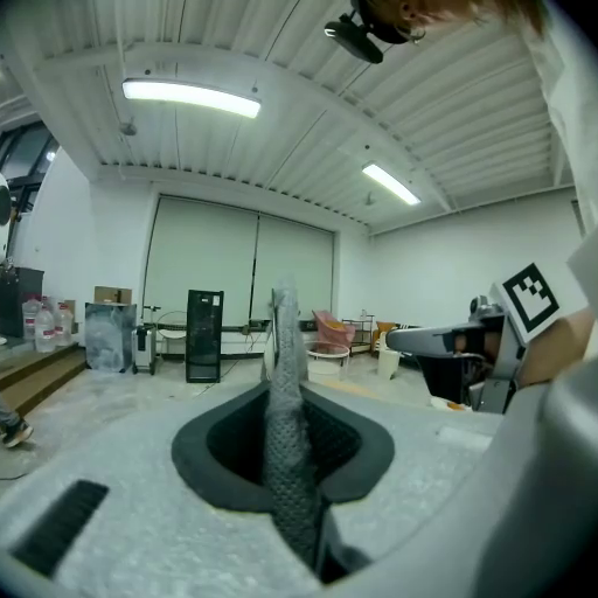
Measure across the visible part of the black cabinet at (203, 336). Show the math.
Actual size ≈ 39.3 cm
Opposite edges: (185, 336), (220, 337)
Size in pixels = √((220 − 185)² + (337 − 336)²) = 35 px
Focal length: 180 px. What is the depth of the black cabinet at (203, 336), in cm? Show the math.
Distance from the camera = focal length × actual size / size in pixels = 180 × 39.3 / 35 = 202.1 cm
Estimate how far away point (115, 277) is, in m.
2.039
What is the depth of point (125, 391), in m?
1.287
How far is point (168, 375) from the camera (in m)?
1.858
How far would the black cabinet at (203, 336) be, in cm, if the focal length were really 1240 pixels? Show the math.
Distance from the camera = focal length × actual size / size in pixels = 1240 × 39.3 / 35 = 1392.3 cm
